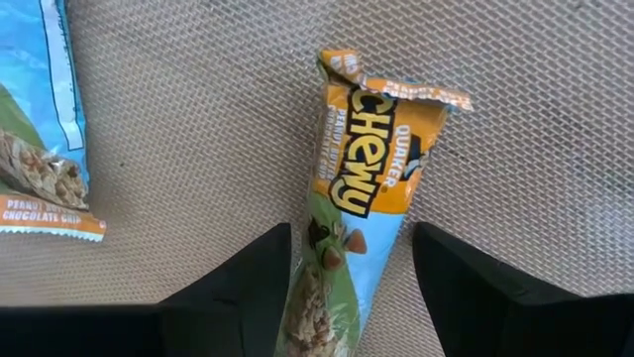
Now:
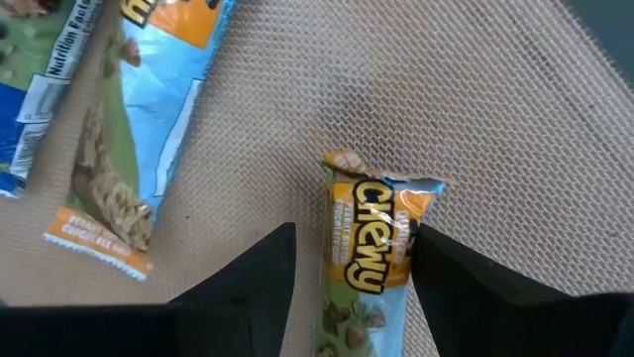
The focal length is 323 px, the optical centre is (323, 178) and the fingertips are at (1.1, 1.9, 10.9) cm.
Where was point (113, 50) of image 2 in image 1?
out of view
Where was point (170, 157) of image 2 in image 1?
[70, 103]
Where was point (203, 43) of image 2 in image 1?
out of view
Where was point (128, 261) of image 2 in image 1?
[81, 227]
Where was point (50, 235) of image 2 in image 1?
out of view
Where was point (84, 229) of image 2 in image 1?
[26, 210]
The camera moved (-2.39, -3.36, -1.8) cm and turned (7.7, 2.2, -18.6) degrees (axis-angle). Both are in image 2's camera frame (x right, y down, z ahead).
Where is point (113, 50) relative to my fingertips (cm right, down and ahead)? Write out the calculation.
In image 1: out of view, so can't triangulate
Depth by eye ≈ 9.5 cm
Right of the camera = (x - centre x) * depth / focal length = (113 - 323) * 9.5 / 323 = -6.2 cm
Down from the camera = (y - centre y) * depth / focal length = (50 - 178) * 9.5 / 323 = -3.8 cm
Offset = (right, down, depth) - fingertips = (-6.2, -3.8, 9.5) - (1.1, 1.9, 10.9) = (-7.3, -5.7, -1.4) cm
Between the fingers? no
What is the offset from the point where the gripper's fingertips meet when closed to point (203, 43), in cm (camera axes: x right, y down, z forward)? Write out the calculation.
In image 1: out of view, so can't triangulate
Depth by eye ≈ 9.8 cm
Right of the camera = (x - centre x) * depth / focal length = (203 - 323) * 9.8 / 323 = -3.6 cm
Down from the camera = (y - centre y) * depth / focal length = (43 - 178) * 9.8 / 323 = -4.1 cm
Offset = (right, down, depth) - fingertips = (-3.6, -4.1, 9.8) - (1.1, 1.9, 10.9) = (-4.7, -6.0, -1.1) cm
Between the fingers? no
